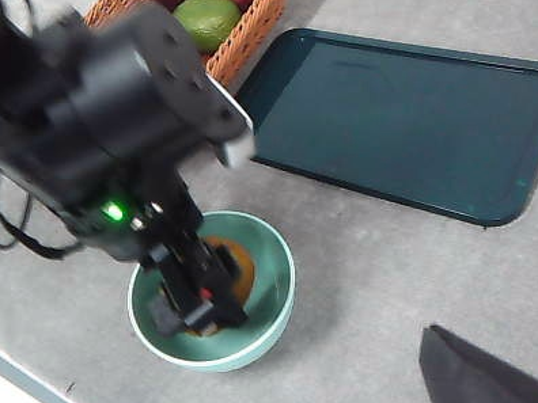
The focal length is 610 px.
The forward offset of the dark green tray near (401,121) from the gripper's fingertips along the tool axis is 16in.
Compared with the fingertips, the dark green tray near (401,121) sits off to the side by 7in right.
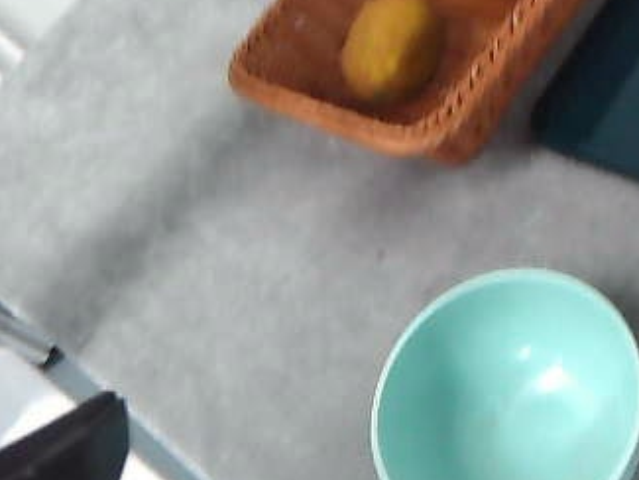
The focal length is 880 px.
The forward offset of the brownish-orange fruit near (392,42) from the gripper's fingertips along the tool axis is 16in.
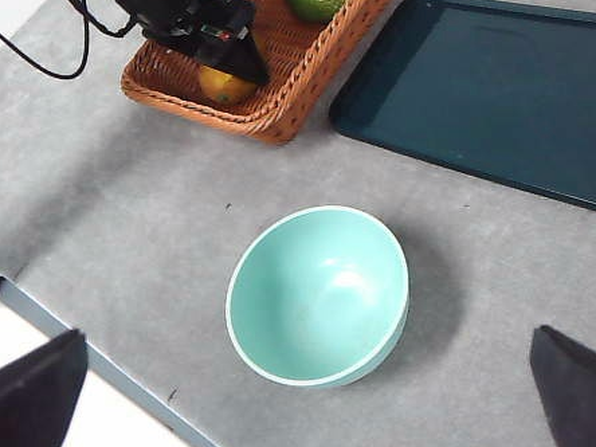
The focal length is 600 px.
The forward offset of the basket near (271,112) from the gripper's fingertips along the tool axis is 14in.
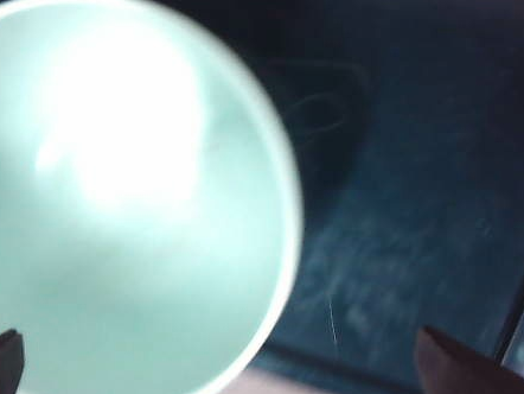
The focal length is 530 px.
The forward offset of the mint-green bowl near (85,207) from the gripper's fingertips along the tool axis is 4in.
